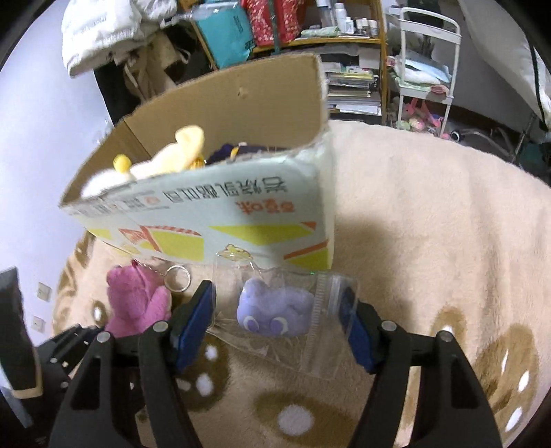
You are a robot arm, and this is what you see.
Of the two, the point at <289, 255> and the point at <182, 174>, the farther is the point at <289, 255>.
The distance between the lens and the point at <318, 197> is 2.8 inches.
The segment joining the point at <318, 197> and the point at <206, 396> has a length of 6.5 inches.
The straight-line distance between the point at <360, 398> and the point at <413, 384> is 1.6 inches.
